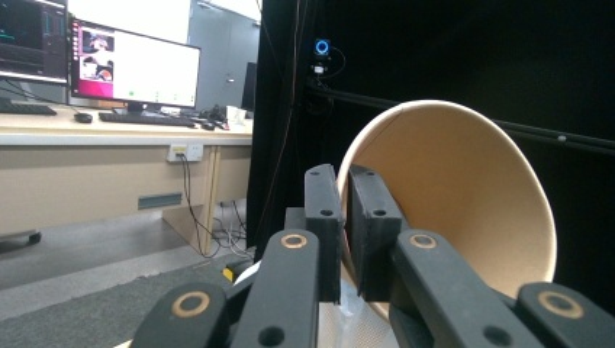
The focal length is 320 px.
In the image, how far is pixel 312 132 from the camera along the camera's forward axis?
5.356 ft

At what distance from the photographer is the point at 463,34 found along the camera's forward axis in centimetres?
110.5

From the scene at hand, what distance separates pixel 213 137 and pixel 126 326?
940 mm

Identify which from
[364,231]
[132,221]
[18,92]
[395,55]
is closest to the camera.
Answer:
[364,231]

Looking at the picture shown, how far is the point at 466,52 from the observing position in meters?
1.102

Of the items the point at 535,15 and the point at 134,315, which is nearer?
the point at 535,15

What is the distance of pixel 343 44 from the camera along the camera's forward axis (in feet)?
4.843

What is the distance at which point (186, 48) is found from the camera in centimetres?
177.8

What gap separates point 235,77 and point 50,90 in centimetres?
353.6

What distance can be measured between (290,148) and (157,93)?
82.9cm

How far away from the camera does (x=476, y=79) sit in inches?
42.75

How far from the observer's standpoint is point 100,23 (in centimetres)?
147.8

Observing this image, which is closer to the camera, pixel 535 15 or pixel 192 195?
pixel 535 15

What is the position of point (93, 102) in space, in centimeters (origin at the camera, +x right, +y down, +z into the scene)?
(-112.9, -37.9, 164.3)

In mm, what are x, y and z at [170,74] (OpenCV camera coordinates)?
(-775, -560, 1763)

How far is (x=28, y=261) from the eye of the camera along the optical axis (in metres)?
1.522

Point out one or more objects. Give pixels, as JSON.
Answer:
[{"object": "cup", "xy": [464, 196]}]

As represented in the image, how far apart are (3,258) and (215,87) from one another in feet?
12.327
